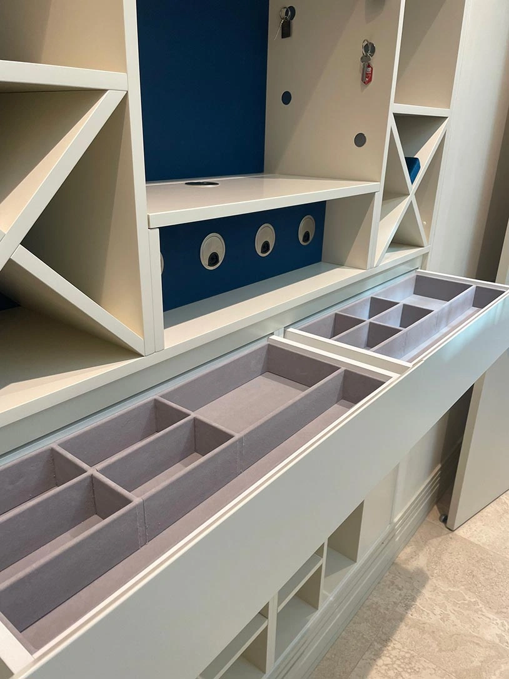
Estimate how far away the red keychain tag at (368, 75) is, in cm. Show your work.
Opposite edges: (368, 62), (366, 85)
Actual size ≈ 5.7 cm
Size in the image = √((368 - 366)² + (85 - 62)²) = 23 px
Focal length ≈ 530 px
Depth = focal length · actual size / size in the image = 530 · 5.7 / 23 = 131.3 cm
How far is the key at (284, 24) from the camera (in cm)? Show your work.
Opposite edges: (288, 6), (284, 39)
Actual size ≈ 8.6 cm
Size in the image = √((288 - 284)² + (39 - 6)²) = 33 px
Depth = focal length · actual size / size in the image = 530 · 8.6 / 33 = 138.1 cm
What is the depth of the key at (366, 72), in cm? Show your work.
Opposite edges: (366, 56), (366, 86)
Actual size ≈ 7.3 cm
Size in the image = 86 - 56 = 30 px
Depth = focal length · actual size / size in the image = 530 · 7.3 / 30 = 129.0 cm
